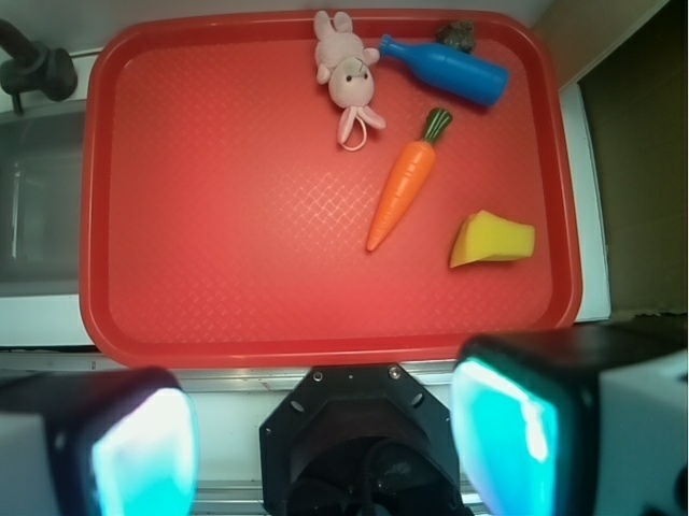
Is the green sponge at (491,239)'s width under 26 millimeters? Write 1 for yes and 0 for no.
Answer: 0
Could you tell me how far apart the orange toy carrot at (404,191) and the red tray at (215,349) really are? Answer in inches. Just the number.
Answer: 7.4
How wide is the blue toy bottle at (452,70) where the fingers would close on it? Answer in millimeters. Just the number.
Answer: 30
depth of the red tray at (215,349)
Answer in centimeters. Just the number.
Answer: 27.1
